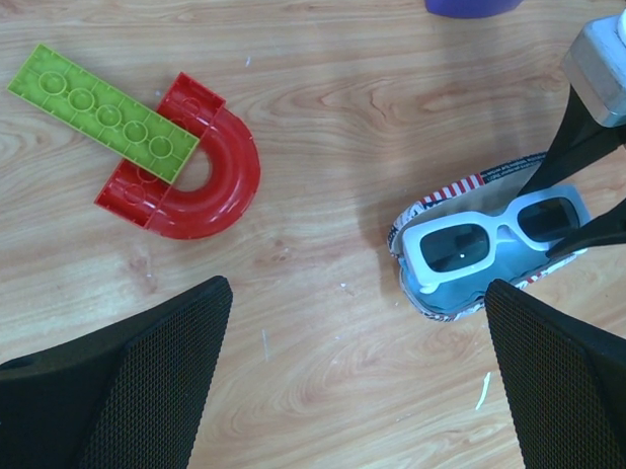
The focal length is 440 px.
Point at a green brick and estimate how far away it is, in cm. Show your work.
Pixel: (53, 83)
Edges: (90, 136), (117, 90)
Span in the image = sqrt((117 - 90)**2 + (136 - 90)**2) = 53 px
Physical span ~ 3.1 cm
Distance from the camera = focal length * physical span / span in the image = 440 * 3.1 / 53 = 25.7 cm
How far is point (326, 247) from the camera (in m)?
0.33
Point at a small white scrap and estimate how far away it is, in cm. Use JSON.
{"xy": [482, 402], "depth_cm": 37.8}
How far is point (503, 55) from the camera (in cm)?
38.2
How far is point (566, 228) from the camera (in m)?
0.32
